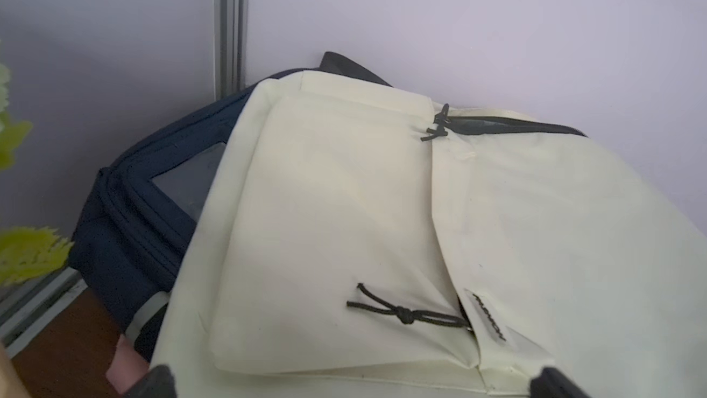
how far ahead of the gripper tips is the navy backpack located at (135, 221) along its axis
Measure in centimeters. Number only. 15.5
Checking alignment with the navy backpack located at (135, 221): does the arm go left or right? left
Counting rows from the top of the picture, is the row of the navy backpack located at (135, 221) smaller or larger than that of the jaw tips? smaller
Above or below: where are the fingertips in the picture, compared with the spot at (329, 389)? above
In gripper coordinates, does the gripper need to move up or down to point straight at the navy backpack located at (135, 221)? down
